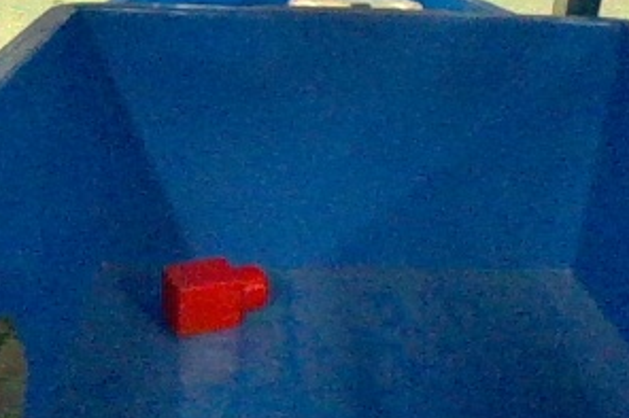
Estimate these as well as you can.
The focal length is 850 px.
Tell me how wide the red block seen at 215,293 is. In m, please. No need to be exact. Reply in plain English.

The true width of the red block seen at 215,293 is 0.04 meters.

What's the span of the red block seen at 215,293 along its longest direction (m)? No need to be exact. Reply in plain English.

The object referred to as the red block seen at 215,293 is roughly 0.06 meters long.

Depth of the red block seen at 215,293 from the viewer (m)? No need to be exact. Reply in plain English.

The red block seen at 215,293 has a depth from the camera of 0.48 meters.

